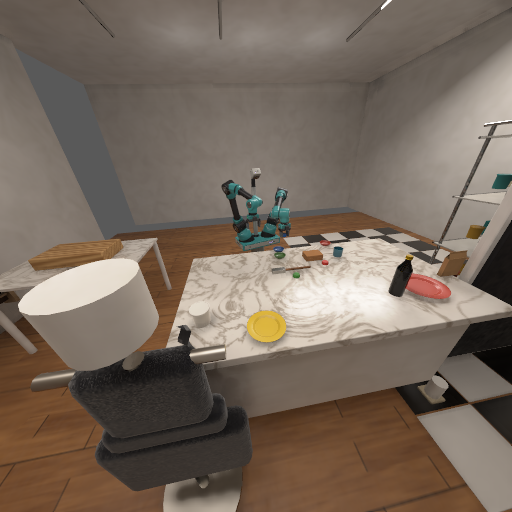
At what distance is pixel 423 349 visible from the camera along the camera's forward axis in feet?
3.694

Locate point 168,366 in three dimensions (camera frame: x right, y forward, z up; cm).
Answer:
(-24.7, 52.0, -31.3)

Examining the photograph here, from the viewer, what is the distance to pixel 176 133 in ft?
15.814

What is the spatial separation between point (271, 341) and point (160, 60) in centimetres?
502.0

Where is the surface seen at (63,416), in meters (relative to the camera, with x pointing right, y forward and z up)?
(-1.474, 1.408, -1.229)

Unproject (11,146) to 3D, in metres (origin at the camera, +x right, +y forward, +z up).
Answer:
(-3.291, 2.474, 1.474)

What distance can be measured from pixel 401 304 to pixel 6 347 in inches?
145.87

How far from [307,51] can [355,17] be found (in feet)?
3.190

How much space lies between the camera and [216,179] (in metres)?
5.468

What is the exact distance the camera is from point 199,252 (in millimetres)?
3814

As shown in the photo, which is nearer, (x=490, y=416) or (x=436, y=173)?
(x=490, y=416)

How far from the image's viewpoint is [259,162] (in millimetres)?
5431

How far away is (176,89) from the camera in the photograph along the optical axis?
14.530ft

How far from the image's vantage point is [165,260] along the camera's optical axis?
3.572m

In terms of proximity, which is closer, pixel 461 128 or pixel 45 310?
pixel 45 310

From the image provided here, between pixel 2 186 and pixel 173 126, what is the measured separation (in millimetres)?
3617

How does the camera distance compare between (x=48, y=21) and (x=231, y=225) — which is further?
(x=231, y=225)

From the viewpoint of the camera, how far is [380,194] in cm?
500.4

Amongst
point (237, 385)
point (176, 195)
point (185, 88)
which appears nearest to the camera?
point (237, 385)

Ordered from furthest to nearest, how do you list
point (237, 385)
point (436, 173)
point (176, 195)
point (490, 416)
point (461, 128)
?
point (176, 195), point (436, 173), point (461, 128), point (490, 416), point (237, 385)

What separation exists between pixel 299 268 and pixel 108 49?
15.170ft

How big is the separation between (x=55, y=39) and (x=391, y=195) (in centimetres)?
684.4

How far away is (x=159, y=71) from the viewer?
12.306ft
